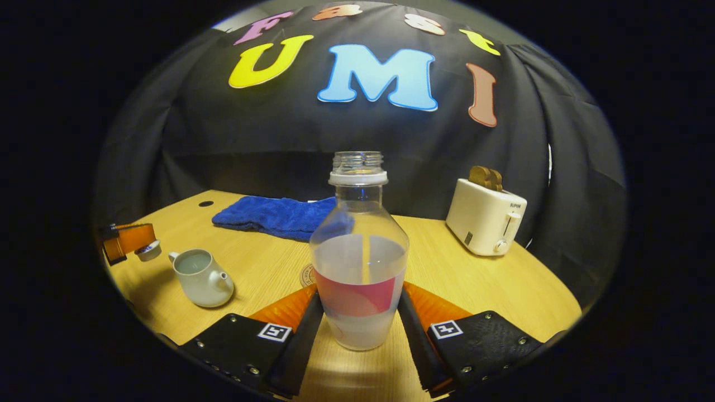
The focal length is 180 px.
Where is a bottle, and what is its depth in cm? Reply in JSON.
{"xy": [358, 239], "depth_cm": 8.6}
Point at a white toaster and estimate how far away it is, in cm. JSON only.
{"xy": [485, 214], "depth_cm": 30.1}
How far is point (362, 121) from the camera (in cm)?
47.6
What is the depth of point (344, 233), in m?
0.088
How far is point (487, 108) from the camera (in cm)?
40.1
